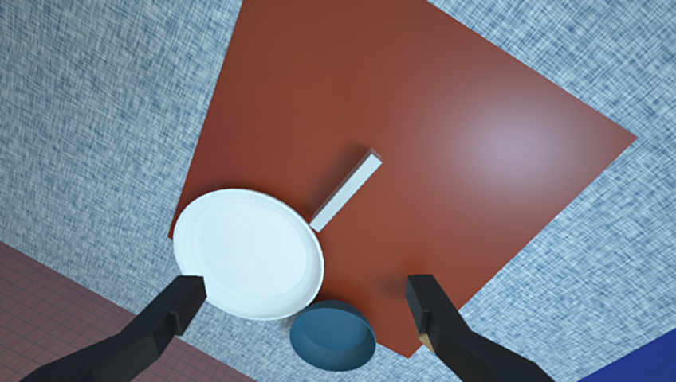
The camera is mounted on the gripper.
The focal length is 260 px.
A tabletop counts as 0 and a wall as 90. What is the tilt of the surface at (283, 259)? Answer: Approx. 0°
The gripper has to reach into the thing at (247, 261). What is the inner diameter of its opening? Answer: Approx. 19 cm
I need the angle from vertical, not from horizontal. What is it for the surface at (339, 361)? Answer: Approx. 23°
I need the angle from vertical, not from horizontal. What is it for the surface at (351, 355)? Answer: Approx. 31°
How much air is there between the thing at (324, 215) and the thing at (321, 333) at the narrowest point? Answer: Approx. 11 cm
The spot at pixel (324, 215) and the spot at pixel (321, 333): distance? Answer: Approx. 21 cm
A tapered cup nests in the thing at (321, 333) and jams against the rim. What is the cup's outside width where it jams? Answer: Approx. 12 cm
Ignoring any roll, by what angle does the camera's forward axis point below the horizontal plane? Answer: Approx. 68°
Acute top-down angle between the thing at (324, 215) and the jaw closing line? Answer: Approx. 52°
